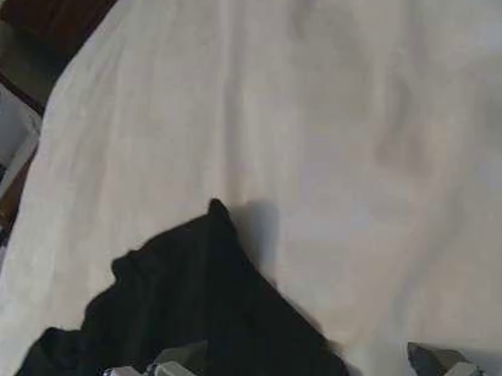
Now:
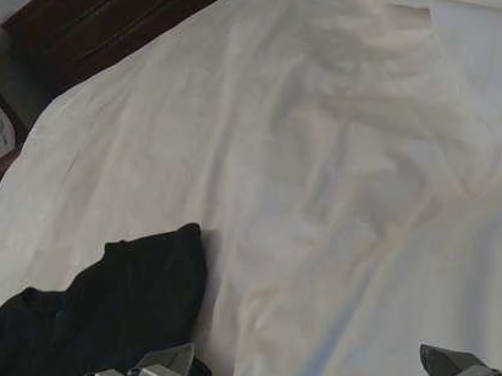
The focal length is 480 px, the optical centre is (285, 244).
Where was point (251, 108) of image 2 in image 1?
[258, 13]
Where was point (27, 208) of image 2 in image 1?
[44, 216]
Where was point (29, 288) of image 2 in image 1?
[50, 329]
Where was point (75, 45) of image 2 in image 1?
[74, 14]
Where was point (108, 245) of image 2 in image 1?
[114, 264]
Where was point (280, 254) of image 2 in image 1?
[355, 243]
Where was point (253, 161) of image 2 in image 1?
[279, 92]
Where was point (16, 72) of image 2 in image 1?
[28, 62]
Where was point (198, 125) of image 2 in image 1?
[198, 61]
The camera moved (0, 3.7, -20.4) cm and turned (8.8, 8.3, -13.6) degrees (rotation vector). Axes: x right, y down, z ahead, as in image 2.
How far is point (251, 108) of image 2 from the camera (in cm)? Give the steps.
Same point in image 1: (258, 13)
Lens distortion: small
Without the rotation = (258, 13) rotated by (-8.8, -8.3, 13.6) degrees = (236, 88)
Shift in y = 88 - 108 = -20 px
Pixels from centre = 88 - 244 = -156 px
Depth = (focal length × move down - pixels from centre × move ahead) / shift = (480 × 3.7 - (-156) × (-20.4)) / (-20) = (1776 - 3182.4) / (-20) = -1406.4 / (-20) = 70.3 cm
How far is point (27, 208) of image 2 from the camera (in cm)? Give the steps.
Same point in image 1: (44, 216)
Lens distortion: small
Without the rotation = (44, 216) rotated by (-8.8, -8.3, 13.6) degrees = (-42, 221)
Shift in x = -42 - 27 = -69 px
Pixels from centre = -42 - 285 = -327 px
Depth = (focal length × move right - pixels from centre × move ahead) / shift = (480 × 0 - (-327) × (-20.4)) / (-69) = (0 - 6670.8) / (-69) = -6670.8 / (-69) = 96.7 cm
